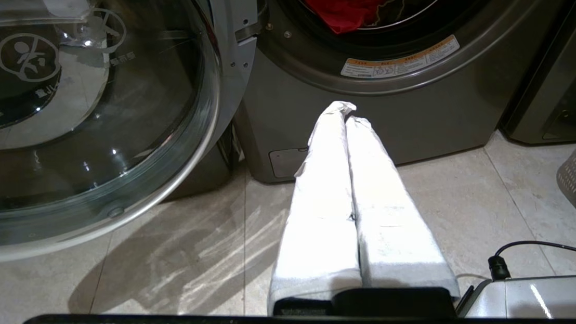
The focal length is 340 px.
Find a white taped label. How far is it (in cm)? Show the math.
Pixel: (357, 68)
Edges: (341, 74), (460, 47)
Size in the image = sqrt((460 - 341)^2 + (74 - 47)^2) = 122 px
True size ≈ 23.5 cm
Depth = focal length * true size / size in the image = 340 * 23.5 / 122 = 65.5 cm
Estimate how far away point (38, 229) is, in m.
0.379
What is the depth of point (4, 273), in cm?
78.0
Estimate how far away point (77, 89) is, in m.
0.394
